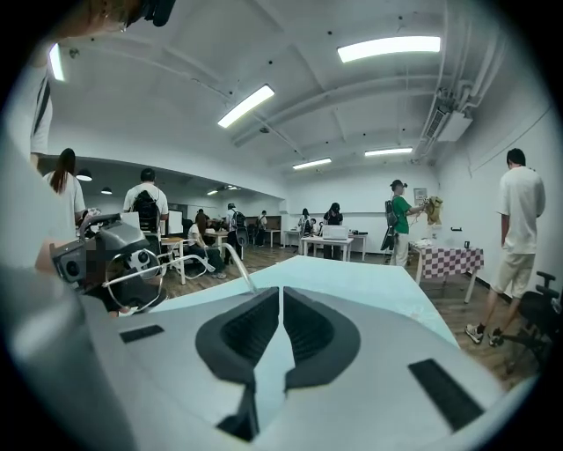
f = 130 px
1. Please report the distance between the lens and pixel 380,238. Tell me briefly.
3.47 metres or so.
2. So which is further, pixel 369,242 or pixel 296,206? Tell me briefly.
Pixel 296,206, by depth.
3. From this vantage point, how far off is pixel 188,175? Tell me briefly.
2.83 metres.
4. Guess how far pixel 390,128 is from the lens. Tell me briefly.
Approximately 2.34 metres.
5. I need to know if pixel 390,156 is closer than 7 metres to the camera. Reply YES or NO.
YES.
